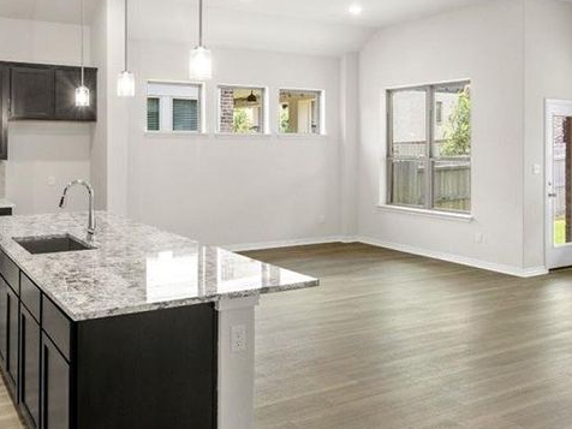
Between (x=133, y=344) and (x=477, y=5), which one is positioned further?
(x=477, y=5)

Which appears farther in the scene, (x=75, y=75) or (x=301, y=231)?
(x=301, y=231)

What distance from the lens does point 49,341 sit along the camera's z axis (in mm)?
2449

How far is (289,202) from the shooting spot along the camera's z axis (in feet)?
29.8

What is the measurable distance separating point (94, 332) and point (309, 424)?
1.61 m

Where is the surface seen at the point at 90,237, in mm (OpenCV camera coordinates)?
(-1261, 150, 3609)

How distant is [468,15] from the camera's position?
777 centimetres

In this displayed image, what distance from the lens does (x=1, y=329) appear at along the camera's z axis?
360cm

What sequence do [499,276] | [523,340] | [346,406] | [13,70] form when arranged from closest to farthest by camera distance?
[346,406]
[523,340]
[13,70]
[499,276]

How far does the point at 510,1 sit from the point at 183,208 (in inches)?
192

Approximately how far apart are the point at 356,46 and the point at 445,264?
11.9ft

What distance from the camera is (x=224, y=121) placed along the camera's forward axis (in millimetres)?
8426

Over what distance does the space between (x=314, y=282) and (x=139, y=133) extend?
217 inches

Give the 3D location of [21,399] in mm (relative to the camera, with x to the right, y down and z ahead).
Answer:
(-1448, 1013, 3071)

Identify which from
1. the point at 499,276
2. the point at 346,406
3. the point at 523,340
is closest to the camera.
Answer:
the point at 346,406

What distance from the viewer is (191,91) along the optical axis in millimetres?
8094

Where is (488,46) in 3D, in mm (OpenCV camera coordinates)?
(2498, -2135, 7598)

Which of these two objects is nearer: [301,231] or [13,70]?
[13,70]

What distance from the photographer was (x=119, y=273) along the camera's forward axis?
2.66 meters

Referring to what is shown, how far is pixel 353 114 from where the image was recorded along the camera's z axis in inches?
376

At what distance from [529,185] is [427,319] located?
2841mm

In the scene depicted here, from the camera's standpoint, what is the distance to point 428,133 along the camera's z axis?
8745 mm

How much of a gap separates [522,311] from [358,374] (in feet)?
8.05
